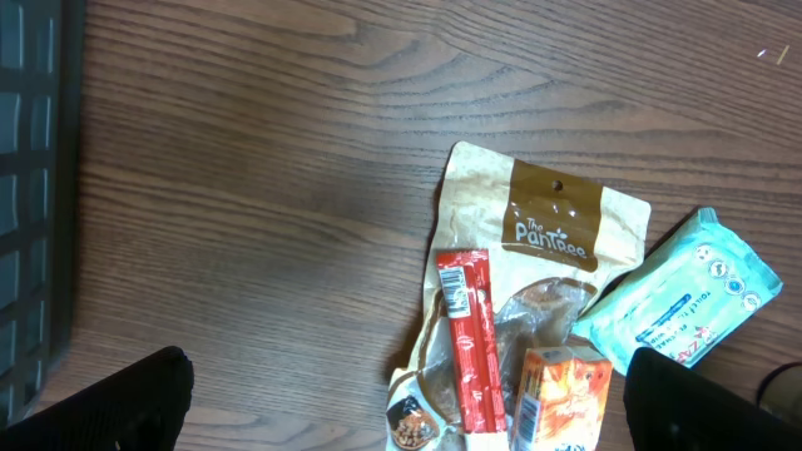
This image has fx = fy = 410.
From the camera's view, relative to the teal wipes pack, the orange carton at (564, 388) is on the left.
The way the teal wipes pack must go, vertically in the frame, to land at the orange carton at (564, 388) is down.
